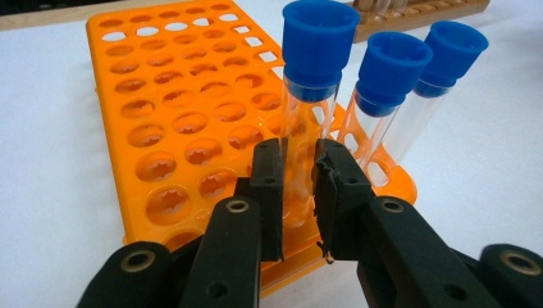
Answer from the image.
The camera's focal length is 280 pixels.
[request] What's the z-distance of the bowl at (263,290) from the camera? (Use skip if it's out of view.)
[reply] skip
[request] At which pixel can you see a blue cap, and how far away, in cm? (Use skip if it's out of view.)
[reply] (318,41), 5.6 centimetres
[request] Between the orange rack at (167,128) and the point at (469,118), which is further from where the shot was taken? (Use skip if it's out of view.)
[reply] the point at (469,118)
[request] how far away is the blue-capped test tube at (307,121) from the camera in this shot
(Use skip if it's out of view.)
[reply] about 7.3 centimetres
